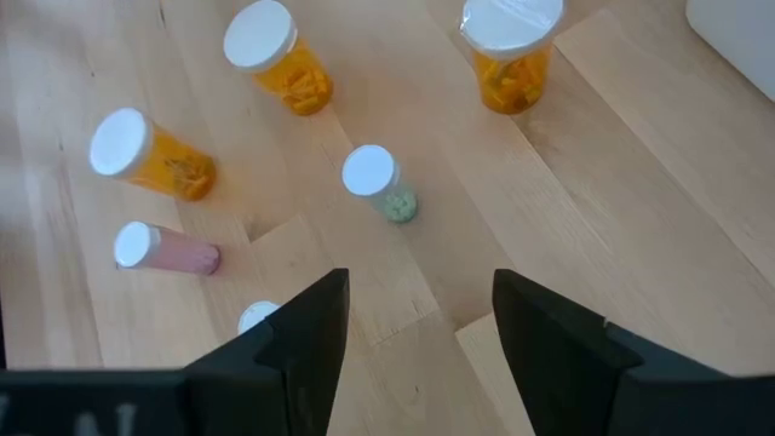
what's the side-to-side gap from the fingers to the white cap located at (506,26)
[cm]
4.5cm right or so.
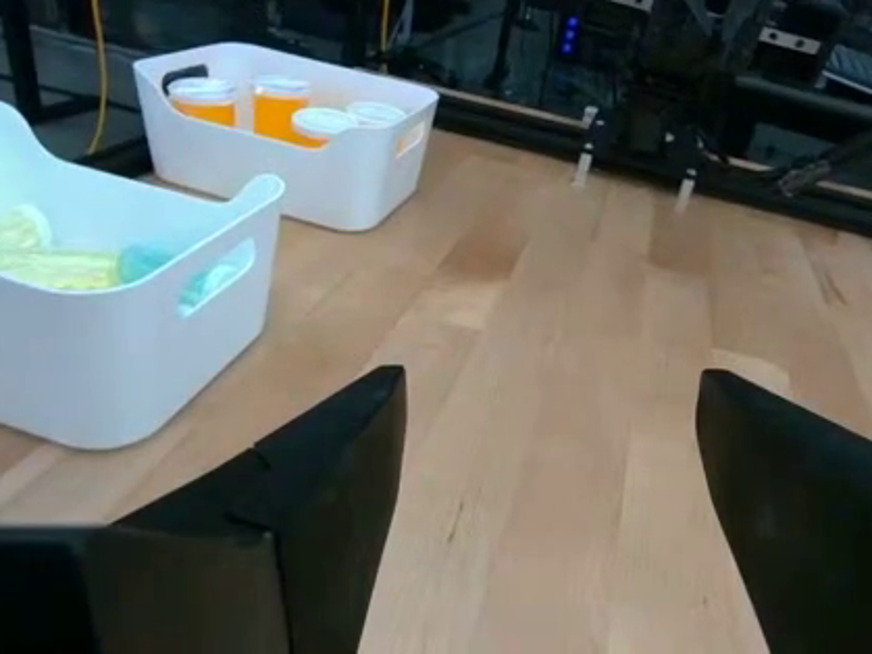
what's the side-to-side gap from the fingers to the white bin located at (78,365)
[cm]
16.8cm left or so.
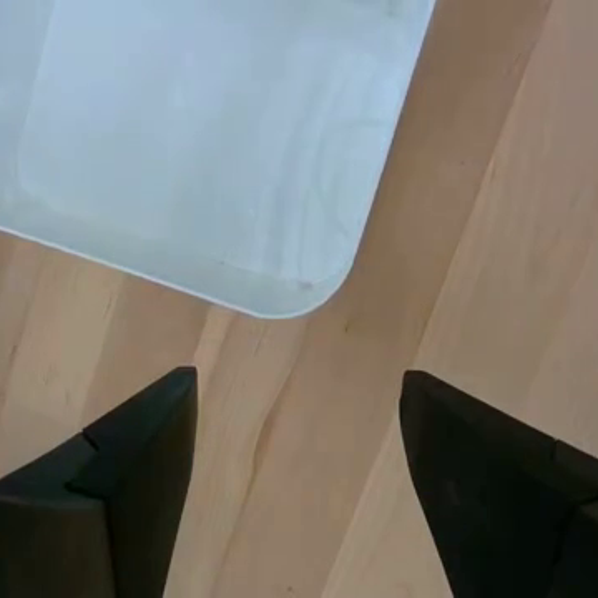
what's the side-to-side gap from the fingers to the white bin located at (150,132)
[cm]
5.9cm left or so.
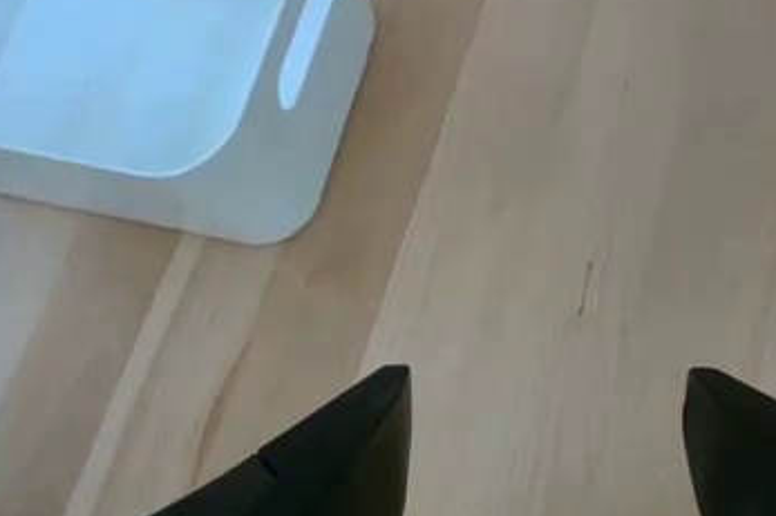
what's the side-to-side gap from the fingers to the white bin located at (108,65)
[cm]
18.3cm left or so.
